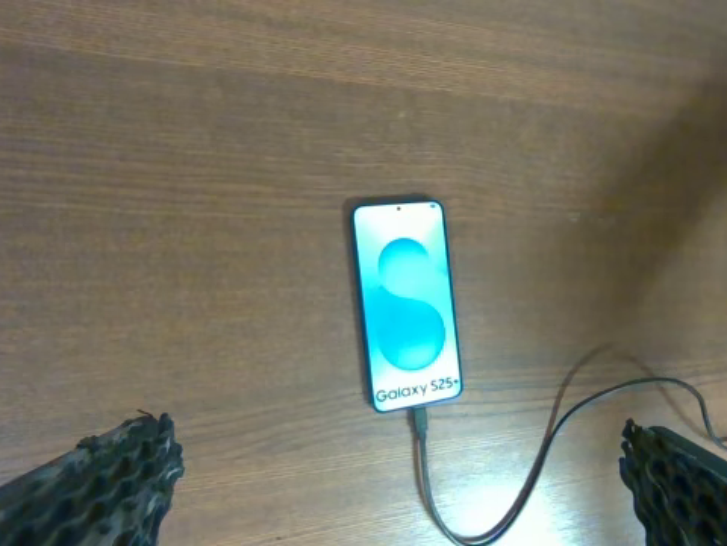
sideways move to the phone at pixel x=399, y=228 - left by 1.0cm
remaining end effector advance to the phone - 28.6cm
